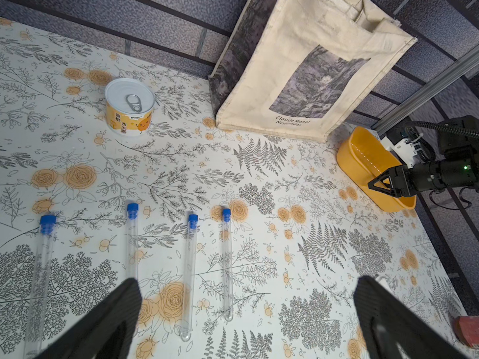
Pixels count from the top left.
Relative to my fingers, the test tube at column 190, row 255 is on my left.
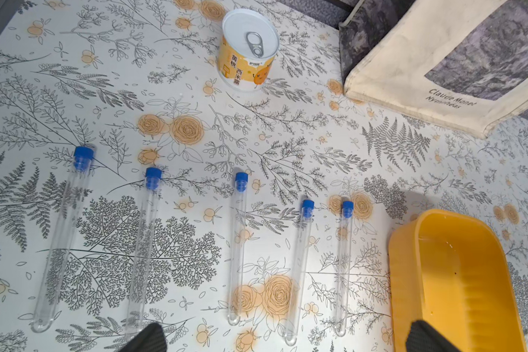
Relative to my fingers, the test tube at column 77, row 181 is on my left.
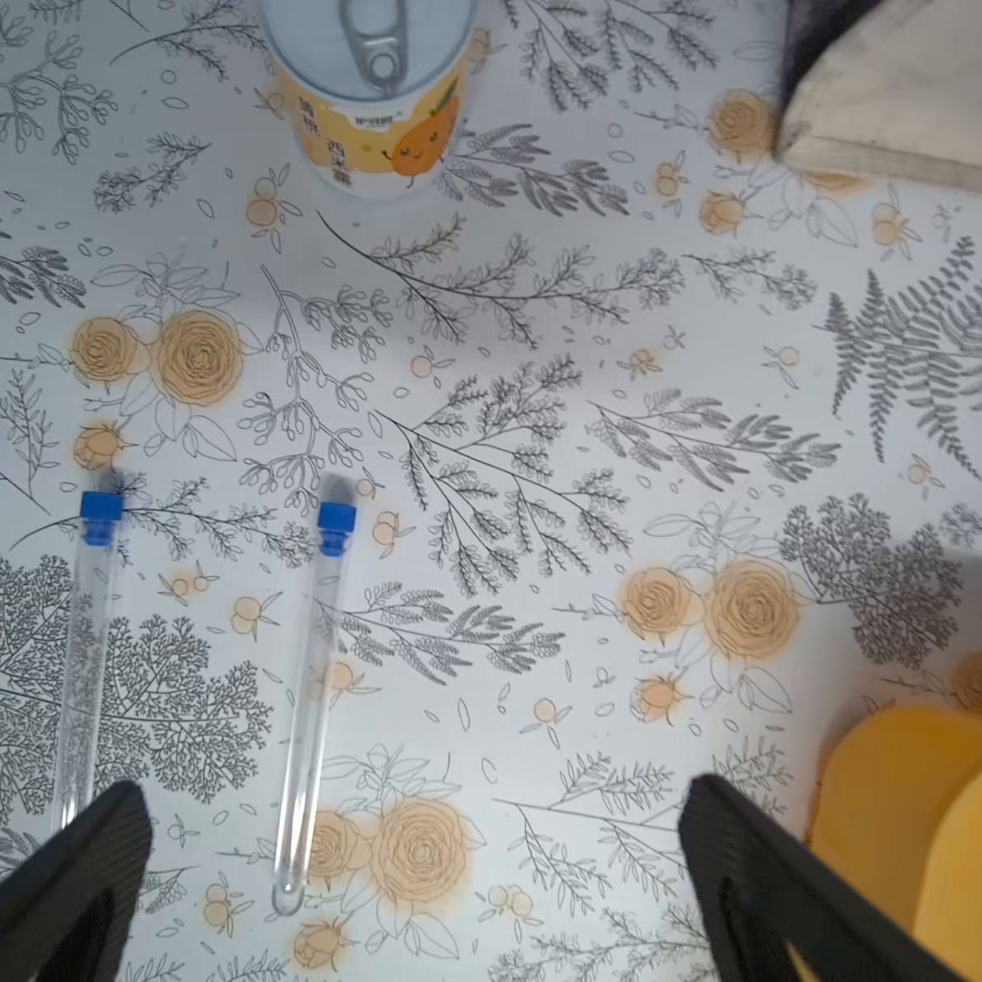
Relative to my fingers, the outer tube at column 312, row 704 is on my left.
